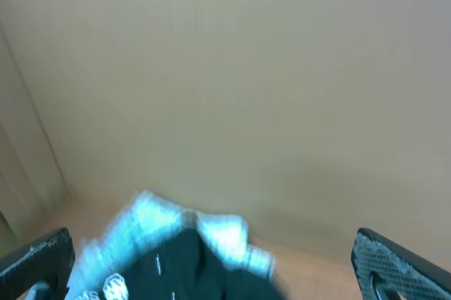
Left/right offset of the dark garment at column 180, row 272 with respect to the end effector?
Left by 3.9 cm.
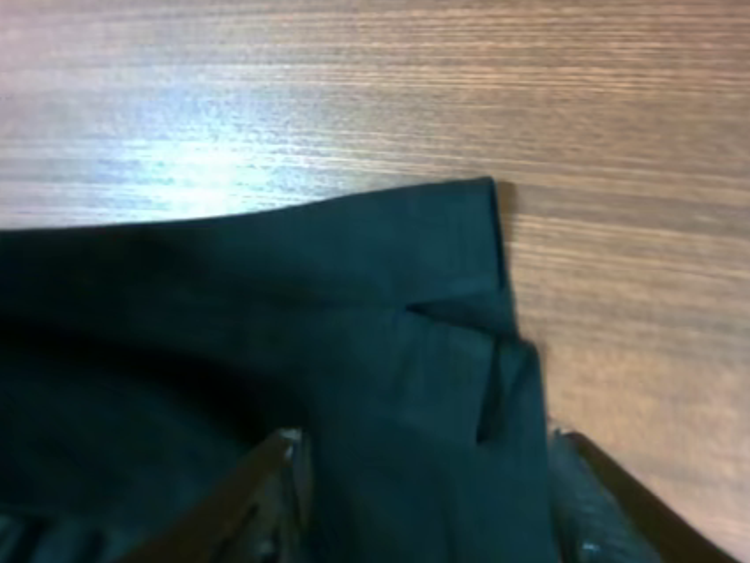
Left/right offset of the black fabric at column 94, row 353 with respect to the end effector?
Left by 17.9 cm.
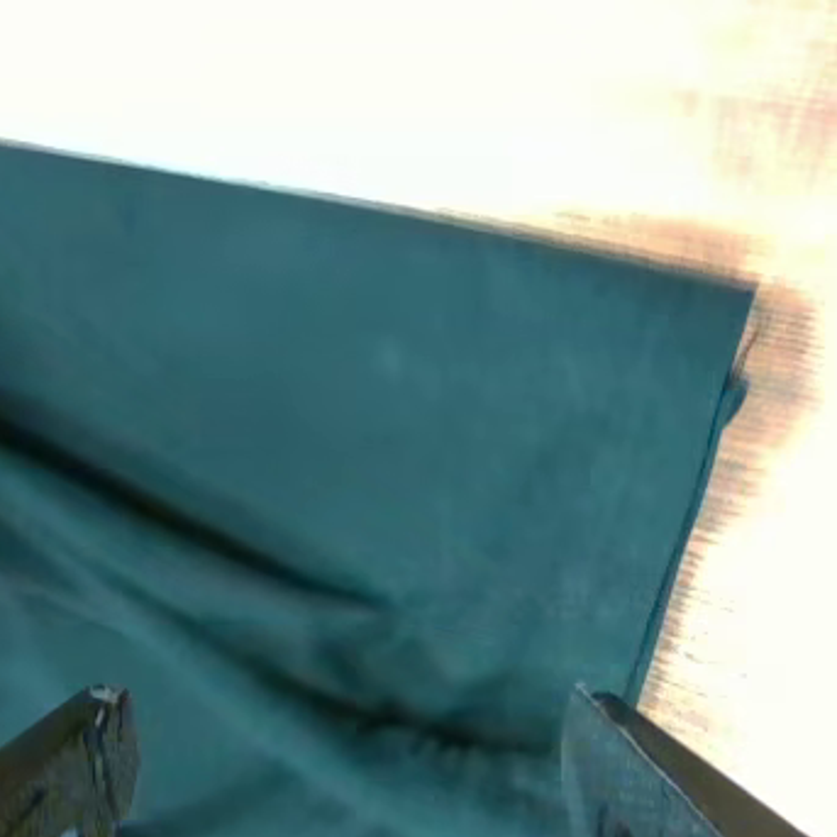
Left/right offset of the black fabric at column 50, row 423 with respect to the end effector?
Left by 11.1 cm.
